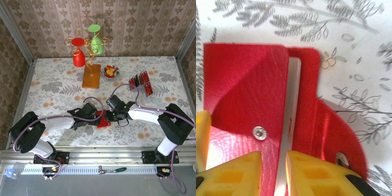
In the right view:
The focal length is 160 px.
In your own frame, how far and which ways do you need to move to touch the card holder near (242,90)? left: 2.1 cm, up: 3.1 cm, forward: 3.0 cm
